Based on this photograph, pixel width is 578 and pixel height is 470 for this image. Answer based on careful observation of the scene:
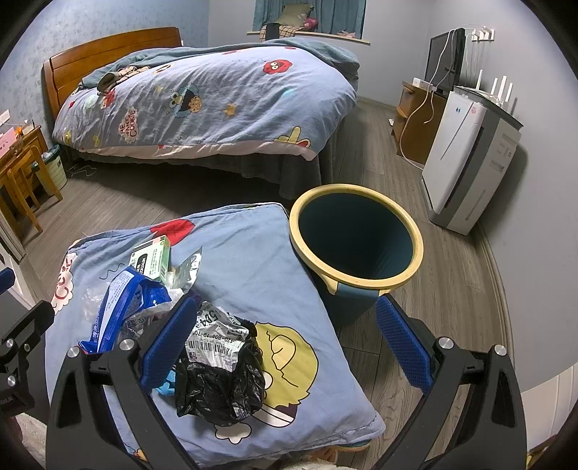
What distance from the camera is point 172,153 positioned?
0.639 m

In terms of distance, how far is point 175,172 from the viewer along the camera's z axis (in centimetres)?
94.3

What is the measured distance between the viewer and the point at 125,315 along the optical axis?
0.603ft

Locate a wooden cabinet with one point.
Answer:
[415,119]

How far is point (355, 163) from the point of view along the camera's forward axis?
44.32 inches

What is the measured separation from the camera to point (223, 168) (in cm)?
70.3

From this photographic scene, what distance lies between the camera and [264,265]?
1.169ft

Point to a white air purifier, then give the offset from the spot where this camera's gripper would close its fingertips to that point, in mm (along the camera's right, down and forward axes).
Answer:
(466, 159), offset (676, -327, 463)

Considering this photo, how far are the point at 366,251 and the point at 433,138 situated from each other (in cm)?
111.1

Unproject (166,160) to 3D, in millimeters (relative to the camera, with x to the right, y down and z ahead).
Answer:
(-453, -288, 719)

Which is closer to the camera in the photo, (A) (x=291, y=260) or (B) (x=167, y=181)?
(A) (x=291, y=260)

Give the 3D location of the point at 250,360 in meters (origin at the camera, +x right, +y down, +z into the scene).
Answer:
(-0.038, 0.131, 0.207)

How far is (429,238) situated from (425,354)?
2.911 feet

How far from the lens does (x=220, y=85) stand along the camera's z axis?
51.7cm

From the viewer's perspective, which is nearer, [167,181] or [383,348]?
[383,348]

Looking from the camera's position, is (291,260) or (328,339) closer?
(328,339)

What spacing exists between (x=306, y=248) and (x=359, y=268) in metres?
0.292

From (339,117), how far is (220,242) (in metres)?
0.364

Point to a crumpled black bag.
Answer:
(220, 383)

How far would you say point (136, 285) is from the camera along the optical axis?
0.659ft
